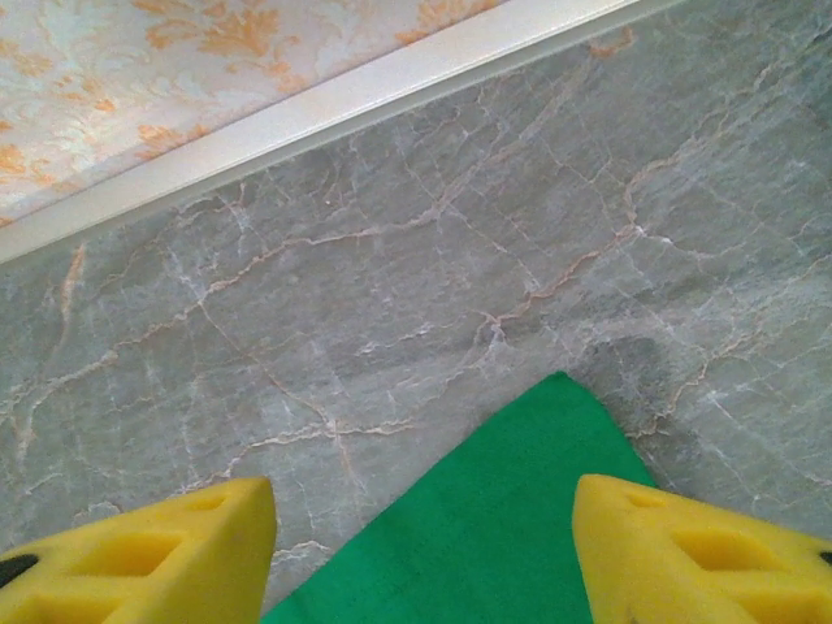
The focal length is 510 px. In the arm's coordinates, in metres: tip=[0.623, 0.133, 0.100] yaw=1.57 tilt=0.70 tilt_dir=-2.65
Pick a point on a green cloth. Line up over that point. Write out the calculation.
Green cloth: at (475, 546)
Spot straight below the gripper: (507, 452)
Gap right in the image ≈ -0.011 m
Gap up in the image ≈ -0.029 m
Image right, in the arm's axes = (cos(yaw), sin(yaw)) = (cos(1.57), sin(1.57)) = (0.001, 1.000)
Image up, in the arm's axes = (-sin(yaw), cos(yaw)) = (-1.000, 0.001)
Move = gap right * image right + gap up * image up = -0.011 * (0.001, 1.000) + (-0.029) * (-1.000, 0.001) = (0.029, -0.011) m
New position = tip + move = (0.623, 0.133) + (0.029, -0.011) = (0.652, 0.122) m
Distance to move = sqrt(0.029^2 + (-0.011)^2) = 0.031 m
Lined up to begin with (within 0.02 m)? 0.031 >= 0.02, so no
